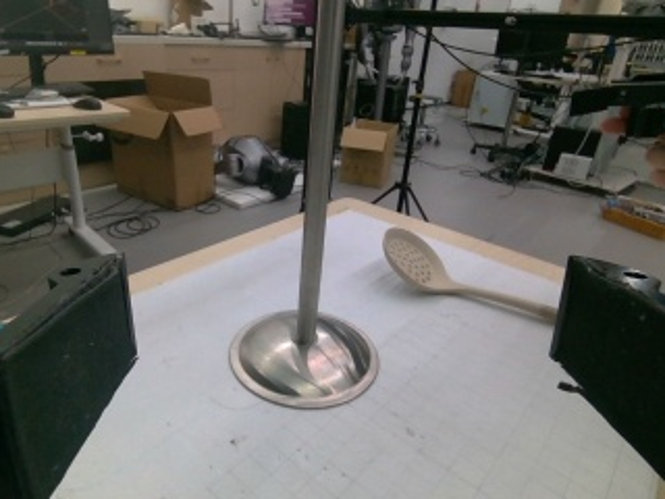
In this image, which is closer: the spot at pixel [614, 175] or the spot at pixel [223, 235]? Reply in plain English. The spot at pixel [223, 235].
In this image, which is closer: the spot at pixel [520, 256] or the spot at pixel [44, 204]? Reply in plain English. The spot at pixel [520, 256].
In this image, which is closer: the spot at pixel [217, 161] or the spot at pixel [271, 252]? Reply in plain English. The spot at pixel [271, 252].
